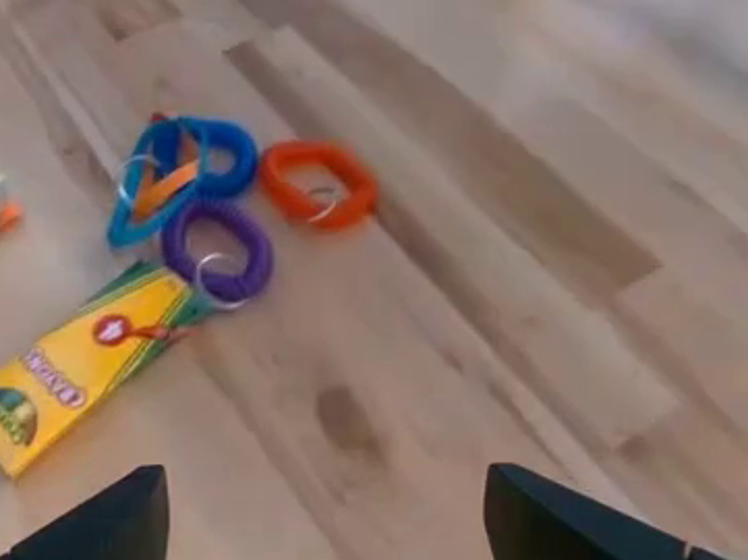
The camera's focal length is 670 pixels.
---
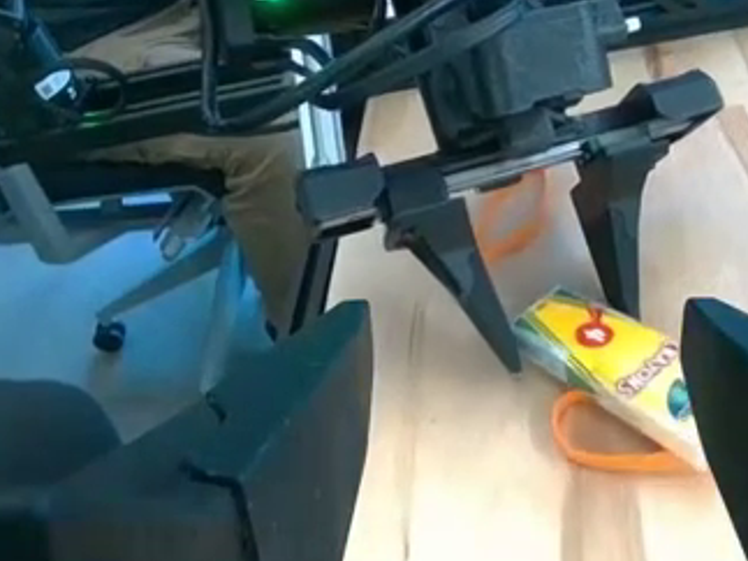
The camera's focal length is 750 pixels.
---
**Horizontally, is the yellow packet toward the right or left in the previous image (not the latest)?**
left

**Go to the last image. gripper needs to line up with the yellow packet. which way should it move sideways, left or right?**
right

